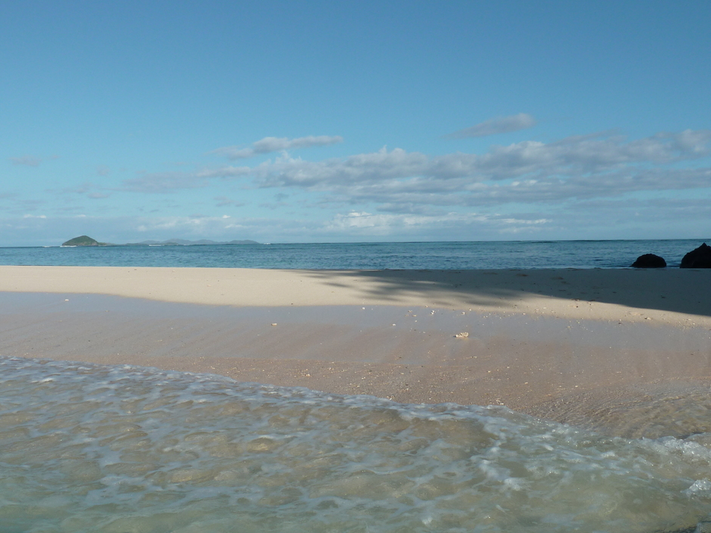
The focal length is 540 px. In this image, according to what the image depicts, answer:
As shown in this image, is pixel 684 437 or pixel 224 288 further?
pixel 224 288

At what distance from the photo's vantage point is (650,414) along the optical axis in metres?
3.94

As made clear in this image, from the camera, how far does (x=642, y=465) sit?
309 cm

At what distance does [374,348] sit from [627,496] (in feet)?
11.9

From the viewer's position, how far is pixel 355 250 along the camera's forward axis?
200ft

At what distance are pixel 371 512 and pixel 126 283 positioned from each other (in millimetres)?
11902

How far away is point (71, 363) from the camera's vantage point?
5.66 m

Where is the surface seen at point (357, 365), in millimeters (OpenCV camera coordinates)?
(18, 1017, 5494)

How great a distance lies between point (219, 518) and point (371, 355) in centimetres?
344

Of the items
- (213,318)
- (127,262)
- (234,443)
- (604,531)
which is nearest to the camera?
(604,531)

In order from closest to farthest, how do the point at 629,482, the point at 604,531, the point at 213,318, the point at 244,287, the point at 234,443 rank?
1. the point at 604,531
2. the point at 629,482
3. the point at 234,443
4. the point at 213,318
5. the point at 244,287

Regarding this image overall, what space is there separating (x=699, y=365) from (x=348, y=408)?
12.0 feet

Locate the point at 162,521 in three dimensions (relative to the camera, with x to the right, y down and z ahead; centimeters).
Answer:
(-91, 120, 250)

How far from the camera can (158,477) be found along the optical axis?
117 inches

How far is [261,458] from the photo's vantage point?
10.6 ft

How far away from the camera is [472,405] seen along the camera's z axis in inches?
168

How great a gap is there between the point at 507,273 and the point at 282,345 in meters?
8.65

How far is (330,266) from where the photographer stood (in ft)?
94.4

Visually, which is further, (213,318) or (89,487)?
(213,318)

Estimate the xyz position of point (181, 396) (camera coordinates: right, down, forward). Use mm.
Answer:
(-1439, 1079, 4442)

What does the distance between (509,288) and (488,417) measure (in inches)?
278

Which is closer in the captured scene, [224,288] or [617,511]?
[617,511]

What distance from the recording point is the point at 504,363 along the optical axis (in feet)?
17.9
